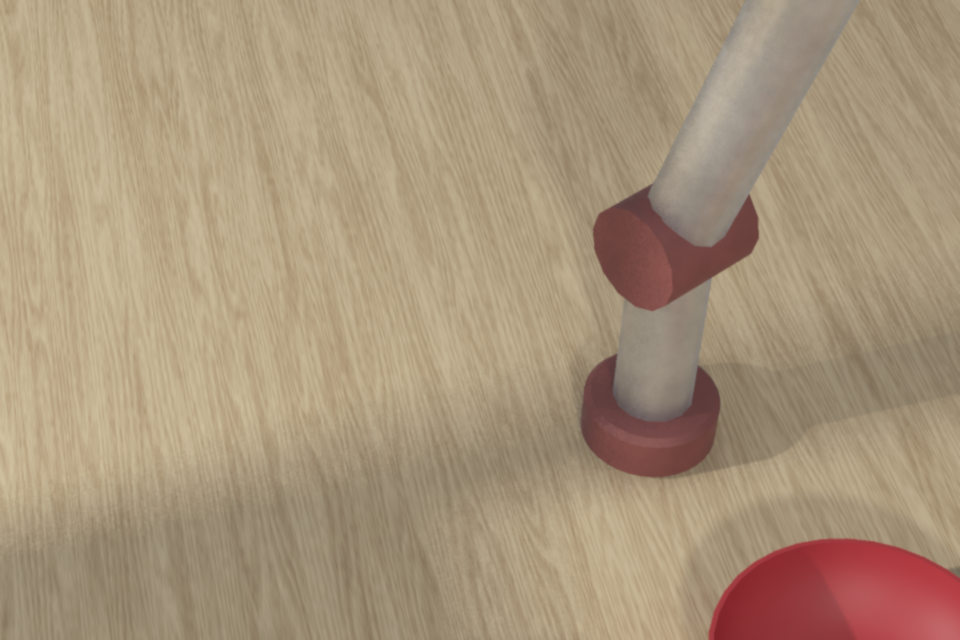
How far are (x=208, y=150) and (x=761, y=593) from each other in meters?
0.550

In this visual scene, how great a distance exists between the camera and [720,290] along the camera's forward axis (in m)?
1.385

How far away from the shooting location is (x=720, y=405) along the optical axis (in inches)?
49.75

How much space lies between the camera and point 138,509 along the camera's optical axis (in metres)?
1.224

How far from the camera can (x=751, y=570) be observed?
1.145 meters

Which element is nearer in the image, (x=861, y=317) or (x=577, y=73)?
(x=861, y=317)

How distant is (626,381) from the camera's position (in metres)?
1.235

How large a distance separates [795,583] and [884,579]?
0.169 feet

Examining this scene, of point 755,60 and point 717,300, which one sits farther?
point 717,300

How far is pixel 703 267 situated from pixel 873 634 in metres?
0.234

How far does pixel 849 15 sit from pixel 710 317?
15.83 inches

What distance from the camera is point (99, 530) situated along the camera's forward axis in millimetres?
1211

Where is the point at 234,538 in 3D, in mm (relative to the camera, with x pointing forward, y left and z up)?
(1211, 146, -130)

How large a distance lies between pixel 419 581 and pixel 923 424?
0.349m

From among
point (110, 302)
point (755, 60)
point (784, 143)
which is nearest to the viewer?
point (755, 60)

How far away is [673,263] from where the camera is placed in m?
1.130

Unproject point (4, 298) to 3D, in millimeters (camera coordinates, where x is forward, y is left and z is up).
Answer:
(1350, 316, 14)

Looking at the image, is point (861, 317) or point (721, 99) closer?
point (721, 99)

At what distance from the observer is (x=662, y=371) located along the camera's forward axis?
1216 millimetres

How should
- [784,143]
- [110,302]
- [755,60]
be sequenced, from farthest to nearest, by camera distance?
[784,143] > [110,302] > [755,60]

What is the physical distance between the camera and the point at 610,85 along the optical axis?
154.5 cm

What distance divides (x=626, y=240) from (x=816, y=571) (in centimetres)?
22.1

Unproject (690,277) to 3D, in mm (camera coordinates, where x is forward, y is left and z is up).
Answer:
(1144, -119, 24)
